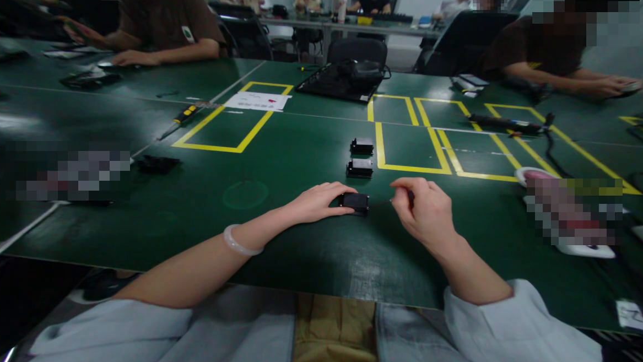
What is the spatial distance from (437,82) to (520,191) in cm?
188.0

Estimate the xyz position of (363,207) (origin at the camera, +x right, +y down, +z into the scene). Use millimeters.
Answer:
(81, 69, 332)

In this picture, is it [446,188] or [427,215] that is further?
[446,188]

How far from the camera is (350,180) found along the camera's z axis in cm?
41.0

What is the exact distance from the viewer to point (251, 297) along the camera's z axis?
320 mm

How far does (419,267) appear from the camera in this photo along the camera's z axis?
281mm

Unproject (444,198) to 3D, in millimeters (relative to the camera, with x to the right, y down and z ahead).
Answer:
(150, 29, 204)

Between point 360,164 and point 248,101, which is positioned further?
point 248,101

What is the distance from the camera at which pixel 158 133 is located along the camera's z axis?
1.753 feet

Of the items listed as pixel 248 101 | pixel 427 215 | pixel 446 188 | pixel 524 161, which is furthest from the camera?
pixel 248 101

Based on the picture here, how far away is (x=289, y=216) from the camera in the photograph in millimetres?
279

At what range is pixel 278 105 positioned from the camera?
25.61 inches

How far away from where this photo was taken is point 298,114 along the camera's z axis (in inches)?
23.69

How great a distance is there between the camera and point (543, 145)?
0.54 metres

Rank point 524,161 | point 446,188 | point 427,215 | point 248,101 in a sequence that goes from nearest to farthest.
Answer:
point 427,215
point 446,188
point 524,161
point 248,101

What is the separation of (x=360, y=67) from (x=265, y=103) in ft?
1.52

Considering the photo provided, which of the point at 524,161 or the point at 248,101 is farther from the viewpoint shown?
the point at 248,101

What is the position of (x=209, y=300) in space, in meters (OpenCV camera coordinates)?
(-0.196, 0.281, 0.326)

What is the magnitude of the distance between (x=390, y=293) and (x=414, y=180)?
0.23 meters

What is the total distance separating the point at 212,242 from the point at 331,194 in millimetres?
192

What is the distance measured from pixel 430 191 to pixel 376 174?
229mm

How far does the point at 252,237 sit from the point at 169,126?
574 millimetres

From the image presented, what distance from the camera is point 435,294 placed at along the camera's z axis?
25.6 cm
